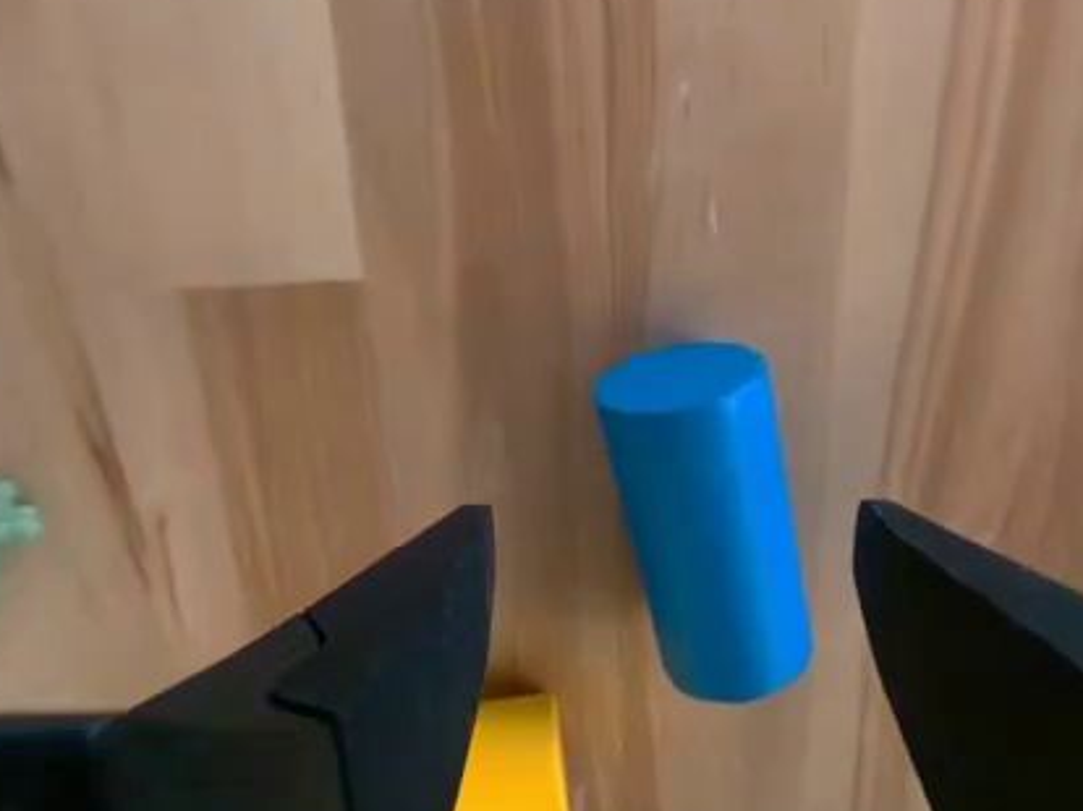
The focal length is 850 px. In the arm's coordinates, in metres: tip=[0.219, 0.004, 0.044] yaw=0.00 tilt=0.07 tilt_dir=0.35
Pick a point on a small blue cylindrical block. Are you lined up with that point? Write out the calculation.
Small blue cylindrical block: at (704, 521)
Where the gripper would land: (656, 442)
Gap right in the picture ≈ 0.008 m
Gap up in the picture ≈ -0.014 m
Picture right, in the arm's axes = (cos(yaw), sin(yaw)) = (cos(0.00), sin(0.00)) = (1.000, 0.000)
Picture up, in the arm's axes = (-sin(yaw), cos(yaw)) = (0.000, 1.000)
Move = gap right · picture right + gap up · picture up = 0.008 · (1.000, 0.000) + (-0.014) · (0.000, 1.000) = (0.008, -0.014) m
Goal = tip + move = (0.219, 0.004) + (0.008, -0.014) = (0.227, -0.010) m
Distance to move = √(0.008² + (-0.014)²) = 0.016 m
Lined up (within 0.02 m)? 0.016 < 0.02, so yes
